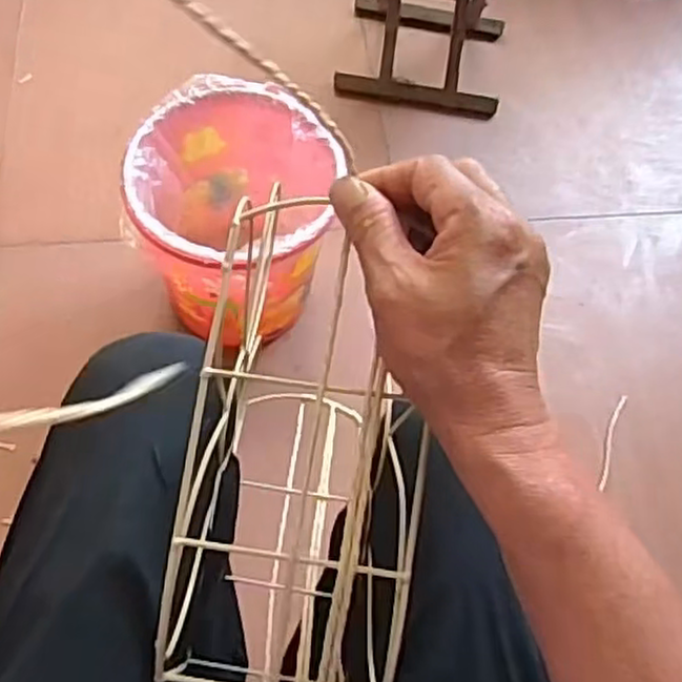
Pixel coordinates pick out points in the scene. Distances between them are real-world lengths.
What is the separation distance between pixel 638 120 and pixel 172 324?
2.704 feet

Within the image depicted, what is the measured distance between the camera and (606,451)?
984 mm

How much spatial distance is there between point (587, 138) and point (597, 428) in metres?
0.487

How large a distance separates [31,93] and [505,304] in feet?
3.489

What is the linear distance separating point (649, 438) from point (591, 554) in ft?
2.479

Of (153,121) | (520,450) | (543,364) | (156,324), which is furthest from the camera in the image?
(543,364)

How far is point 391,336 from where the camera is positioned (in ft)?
1.110

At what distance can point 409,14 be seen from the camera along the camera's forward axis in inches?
47.05

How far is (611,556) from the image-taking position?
32.0cm

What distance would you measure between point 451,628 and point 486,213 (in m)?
0.234

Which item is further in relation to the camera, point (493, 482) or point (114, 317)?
point (114, 317)

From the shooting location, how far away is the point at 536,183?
3.821 feet

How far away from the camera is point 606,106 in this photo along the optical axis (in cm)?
123.9

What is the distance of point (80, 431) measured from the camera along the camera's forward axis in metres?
0.469

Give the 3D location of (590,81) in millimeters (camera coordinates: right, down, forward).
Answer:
(425, -446, 1271)

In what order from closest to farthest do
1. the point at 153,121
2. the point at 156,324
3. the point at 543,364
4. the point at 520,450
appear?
1. the point at 520,450
2. the point at 153,121
3. the point at 156,324
4. the point at 543,364

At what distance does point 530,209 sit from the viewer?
3.780ft

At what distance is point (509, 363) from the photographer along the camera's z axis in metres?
0.335

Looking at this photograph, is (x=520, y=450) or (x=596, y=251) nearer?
(x=520, y=450)

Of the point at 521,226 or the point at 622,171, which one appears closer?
the point at 521,226

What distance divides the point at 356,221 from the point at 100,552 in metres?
0.237

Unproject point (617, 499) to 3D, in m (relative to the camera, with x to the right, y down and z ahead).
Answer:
(0.337, 0.189, 0.965)

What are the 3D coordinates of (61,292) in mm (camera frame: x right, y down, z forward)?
(-374, -67, 1003)
